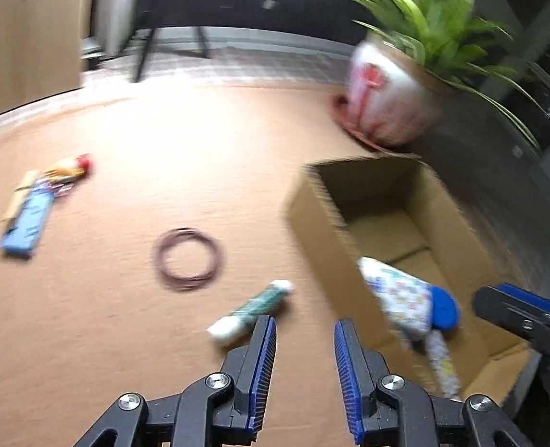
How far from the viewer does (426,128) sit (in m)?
0.363

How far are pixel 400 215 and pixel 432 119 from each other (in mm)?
146

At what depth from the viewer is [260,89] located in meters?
0.415

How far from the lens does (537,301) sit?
0.448 ft

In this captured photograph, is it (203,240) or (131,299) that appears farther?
(203,240)

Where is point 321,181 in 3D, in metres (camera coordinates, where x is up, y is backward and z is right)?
(0.038, -0.265, 0.042)

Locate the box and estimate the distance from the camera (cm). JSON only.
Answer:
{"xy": [332, 227], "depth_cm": 21.6}

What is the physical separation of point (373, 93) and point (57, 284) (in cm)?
39.7

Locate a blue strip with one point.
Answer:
[28, 221]

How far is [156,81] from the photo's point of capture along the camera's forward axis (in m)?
0.364

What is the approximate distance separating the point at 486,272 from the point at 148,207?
0.347 meters

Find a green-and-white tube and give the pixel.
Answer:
[251, 312]

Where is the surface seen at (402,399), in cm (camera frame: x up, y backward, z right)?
(-4.8, -6.4, 3.4)

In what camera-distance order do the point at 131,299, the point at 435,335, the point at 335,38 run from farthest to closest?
the point at 335,38 → the point at 435,335 → the point at 131,299

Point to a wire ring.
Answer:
(189, 258)

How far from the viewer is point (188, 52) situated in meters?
0.440

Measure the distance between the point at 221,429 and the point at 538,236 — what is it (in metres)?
0.793

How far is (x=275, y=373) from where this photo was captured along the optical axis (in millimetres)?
198

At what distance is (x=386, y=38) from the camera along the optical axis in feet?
0.980

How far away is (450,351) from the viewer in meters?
0.241

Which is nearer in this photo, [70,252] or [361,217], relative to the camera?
[70,252]
